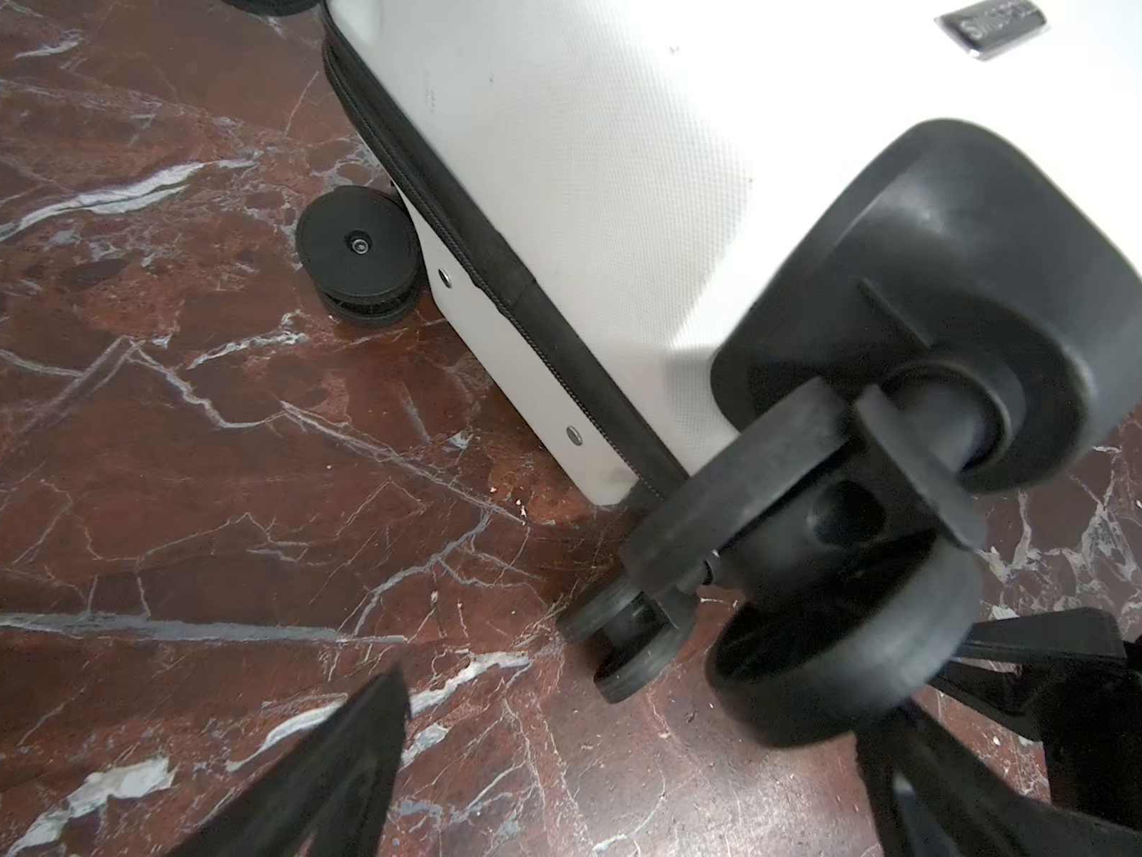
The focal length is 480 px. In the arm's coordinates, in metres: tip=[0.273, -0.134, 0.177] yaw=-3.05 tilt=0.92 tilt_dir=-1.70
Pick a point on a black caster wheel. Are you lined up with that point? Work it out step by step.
Black caster wheel: at (357, 242)
Spot straight below the gripper: (532, 678)
Offset right in the picture: about -0.111 m
Offset up in the picture: about 0.197 m
Picture right, in the arm's axes = (cos(yaw), sin(yaw)) = (cos(-3.05), sin(-3.05)) = (-0.996, -0.091)
Picture up, in the arm's axes = (-sin(yaw), cos(yaw)) = (0.091, -0.996)
Move = offset right * picture right + offset up * picture up = -0.111 * (-0.996, -0.091) + 0.197 * (0.091, -0.996) = (0.128, -0.186) m
New position = tip + move = (0.273, -0.134) + (0.128, -0.186) = (0.401, -0.320) m
Length of the move = sqrt(0.128^2 + (-0.186)^2) = 0.226 m
Lined up (within 0.02 m)? 0.226 >= 0.02, so no
